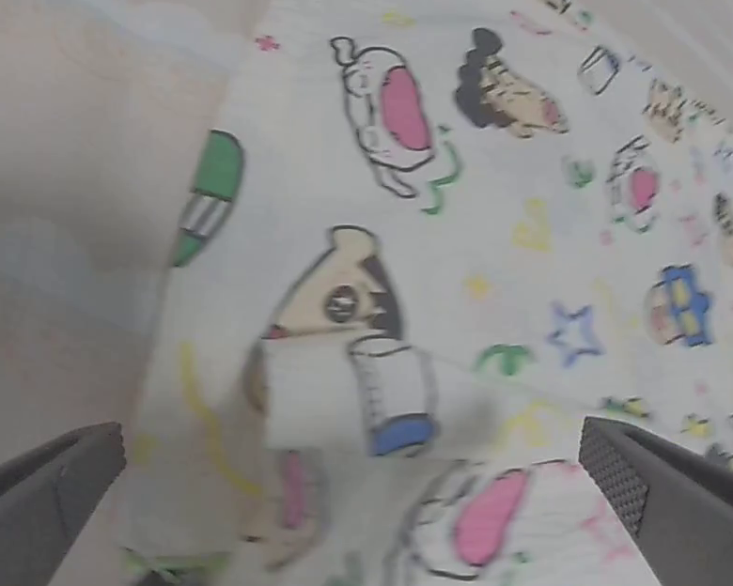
Estimate how far the spot at (449, 36) lies from the spot at (569, 60) in the physical scene. Round it.
approximately 8 cm
From the camera's viewpoint, is the spot at (362, 201) closer in than the spot at (658, 0)?
yes
What's the z-distance of the spot at (145, 251) from the camera? Round it.
approximately 11 cm
How much further from the lens than the spot at (259, 149) is the spot at (351, 43)? Round it.
approximately 2 cm
